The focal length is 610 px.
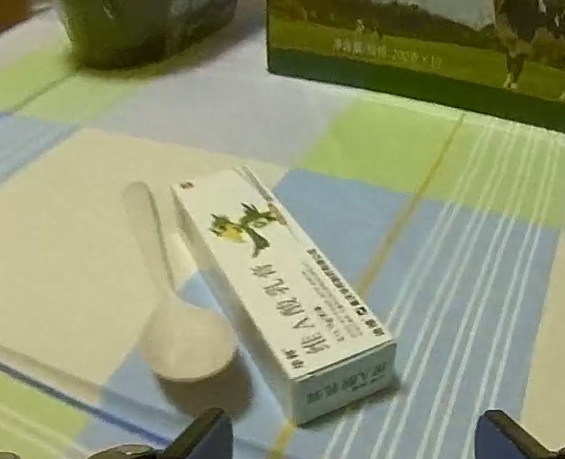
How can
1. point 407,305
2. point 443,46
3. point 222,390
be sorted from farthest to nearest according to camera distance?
point 443,46 → point 407,305 → point 222,390

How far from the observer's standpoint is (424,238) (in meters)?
0.283

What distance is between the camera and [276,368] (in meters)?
0.198

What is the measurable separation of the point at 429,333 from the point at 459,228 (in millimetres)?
73

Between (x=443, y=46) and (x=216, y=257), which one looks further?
(x=443, y=46)

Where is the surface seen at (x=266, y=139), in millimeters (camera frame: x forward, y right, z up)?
(357, -9, 52)

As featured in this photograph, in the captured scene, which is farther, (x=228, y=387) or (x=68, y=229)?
(x=68, y=229)

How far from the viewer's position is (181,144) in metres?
0.355

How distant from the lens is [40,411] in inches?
8.18

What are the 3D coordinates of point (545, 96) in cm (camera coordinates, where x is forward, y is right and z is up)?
(35.9, 16.3, 8.6)

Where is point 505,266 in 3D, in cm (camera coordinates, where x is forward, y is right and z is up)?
(26.6, 10.0, -1.6)

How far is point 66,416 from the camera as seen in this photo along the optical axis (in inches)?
8.10

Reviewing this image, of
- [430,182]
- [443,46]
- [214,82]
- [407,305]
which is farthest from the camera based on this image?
[214,82]

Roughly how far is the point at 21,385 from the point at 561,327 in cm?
21.7

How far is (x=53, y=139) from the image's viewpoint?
1.207 feet

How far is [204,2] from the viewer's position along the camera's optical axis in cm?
46.3

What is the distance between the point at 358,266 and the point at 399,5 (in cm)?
18.9

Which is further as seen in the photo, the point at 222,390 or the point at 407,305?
the point at 407,305

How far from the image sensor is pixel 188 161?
0.340 m

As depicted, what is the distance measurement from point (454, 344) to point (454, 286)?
0.034 m

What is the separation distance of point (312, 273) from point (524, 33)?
0.738 ft

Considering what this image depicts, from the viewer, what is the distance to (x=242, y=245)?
0.238 meters

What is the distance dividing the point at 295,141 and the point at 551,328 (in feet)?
0.598
